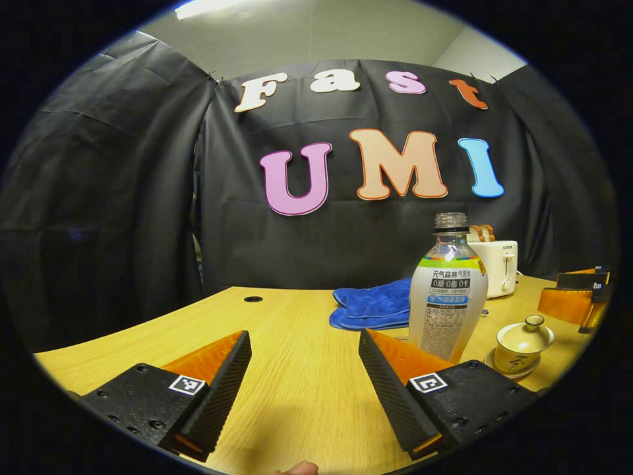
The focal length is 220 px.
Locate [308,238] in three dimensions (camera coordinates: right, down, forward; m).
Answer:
(-0.026, 0.004, 0.737)

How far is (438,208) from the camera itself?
2.296 feet

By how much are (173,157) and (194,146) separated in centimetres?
11.7

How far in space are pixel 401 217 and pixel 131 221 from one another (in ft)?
3.146

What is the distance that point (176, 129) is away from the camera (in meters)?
0.645

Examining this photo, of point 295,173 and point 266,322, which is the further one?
point 295,173

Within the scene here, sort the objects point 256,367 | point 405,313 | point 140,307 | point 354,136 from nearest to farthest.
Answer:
point 256,367 → point 405,313 → point 140,307 → point 354,136

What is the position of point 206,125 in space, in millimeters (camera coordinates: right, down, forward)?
(-477, -567, 716)

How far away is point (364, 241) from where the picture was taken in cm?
71.9

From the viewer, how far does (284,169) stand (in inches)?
29.93

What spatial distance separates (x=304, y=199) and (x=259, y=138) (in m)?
0.385

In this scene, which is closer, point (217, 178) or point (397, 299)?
point (397, 299)

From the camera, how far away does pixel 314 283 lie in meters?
0.723

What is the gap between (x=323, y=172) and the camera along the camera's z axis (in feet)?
2.435

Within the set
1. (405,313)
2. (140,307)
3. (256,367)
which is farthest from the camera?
(140,307)

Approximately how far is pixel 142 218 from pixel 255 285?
507mm

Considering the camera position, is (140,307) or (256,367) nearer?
(256,367)

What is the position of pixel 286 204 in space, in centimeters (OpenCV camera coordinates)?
(-10.8, -13.8, 75.1)

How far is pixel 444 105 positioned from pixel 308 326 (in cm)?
120.9

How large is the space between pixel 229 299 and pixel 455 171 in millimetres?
963

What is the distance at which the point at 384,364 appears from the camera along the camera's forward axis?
90 millimetres

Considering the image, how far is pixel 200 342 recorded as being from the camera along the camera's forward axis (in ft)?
0.852

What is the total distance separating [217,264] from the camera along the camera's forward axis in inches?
27.74
